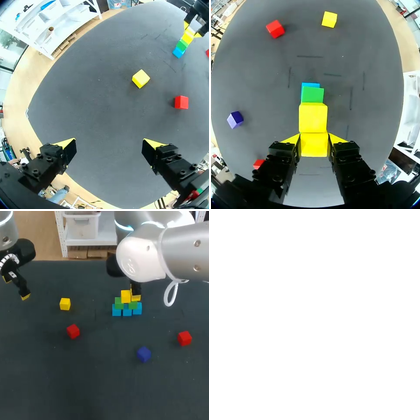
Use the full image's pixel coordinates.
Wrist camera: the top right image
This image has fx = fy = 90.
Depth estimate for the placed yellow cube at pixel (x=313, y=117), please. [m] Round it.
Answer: 0.09 m.
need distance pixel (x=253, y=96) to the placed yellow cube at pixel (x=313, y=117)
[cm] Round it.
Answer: 17 cm.
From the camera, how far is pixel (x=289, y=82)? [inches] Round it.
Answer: 7 in.
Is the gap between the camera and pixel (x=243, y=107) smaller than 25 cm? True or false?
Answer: True.
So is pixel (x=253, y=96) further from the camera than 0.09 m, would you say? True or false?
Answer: True.
